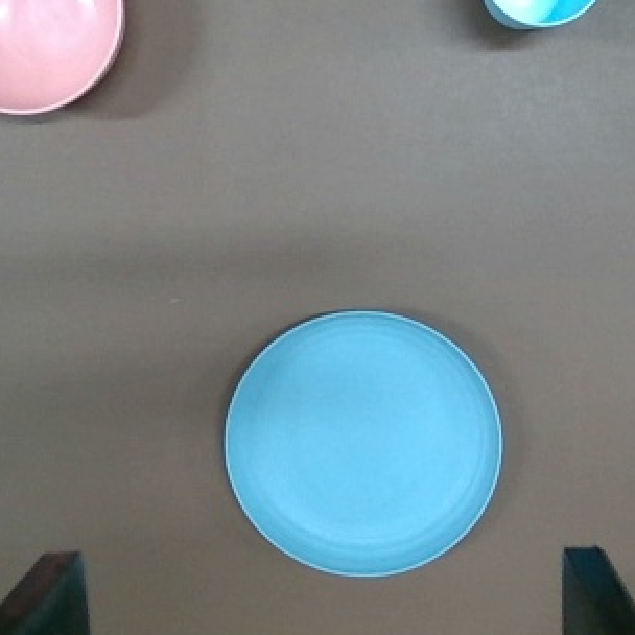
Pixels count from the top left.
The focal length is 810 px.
Does the blue plate at pixel (x=362, y=443) fit in 30 cm of space side to side?
yes
